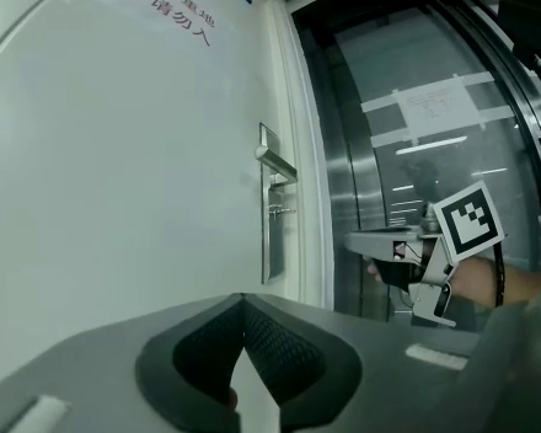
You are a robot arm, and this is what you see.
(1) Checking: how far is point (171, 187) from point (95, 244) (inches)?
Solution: 4.2 inches.
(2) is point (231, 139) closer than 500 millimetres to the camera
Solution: Yep.
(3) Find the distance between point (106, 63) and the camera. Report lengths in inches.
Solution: 4.8 inches.
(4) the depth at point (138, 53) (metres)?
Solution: 0.154 metres.
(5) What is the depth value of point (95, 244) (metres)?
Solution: 0.128 metres.
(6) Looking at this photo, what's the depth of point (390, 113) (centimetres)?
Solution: 69.0 centimetres.
